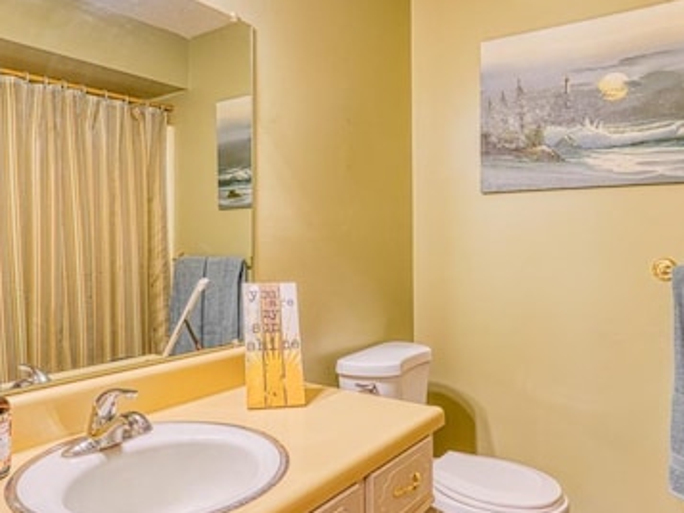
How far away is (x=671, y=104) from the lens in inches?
71.4

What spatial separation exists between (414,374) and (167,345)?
93 centimetres

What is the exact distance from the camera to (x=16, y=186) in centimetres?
108

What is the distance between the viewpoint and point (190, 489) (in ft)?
3.59

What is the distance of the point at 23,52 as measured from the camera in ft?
3.56

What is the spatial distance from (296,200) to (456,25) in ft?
3.49

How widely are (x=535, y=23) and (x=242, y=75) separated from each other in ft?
3.81

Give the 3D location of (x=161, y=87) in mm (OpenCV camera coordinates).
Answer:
(-446, -418, 1355)

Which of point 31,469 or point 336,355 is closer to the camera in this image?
point 31,469

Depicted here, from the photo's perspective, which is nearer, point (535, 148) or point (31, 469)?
point (31, 469)

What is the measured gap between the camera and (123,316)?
49.9 inches

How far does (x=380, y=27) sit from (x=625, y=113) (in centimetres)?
92

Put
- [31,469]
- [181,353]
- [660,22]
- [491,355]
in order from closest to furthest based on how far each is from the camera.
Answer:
[31,469], [181,353], [660,22], [491,355]

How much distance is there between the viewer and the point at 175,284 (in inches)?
54.7

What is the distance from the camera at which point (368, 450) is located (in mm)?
1029

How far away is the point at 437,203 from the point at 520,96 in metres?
0.51

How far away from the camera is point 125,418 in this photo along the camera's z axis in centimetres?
106

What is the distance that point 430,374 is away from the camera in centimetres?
232

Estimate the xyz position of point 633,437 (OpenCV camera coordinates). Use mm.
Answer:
(981, 612, 1931)

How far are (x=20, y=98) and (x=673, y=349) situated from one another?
195 cm

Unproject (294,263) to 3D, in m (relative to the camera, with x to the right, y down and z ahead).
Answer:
(-0.15, 0.02, 1.71)

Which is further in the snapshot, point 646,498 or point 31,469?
point 646,498

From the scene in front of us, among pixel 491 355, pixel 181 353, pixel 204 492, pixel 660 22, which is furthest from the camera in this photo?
pixel 491 355
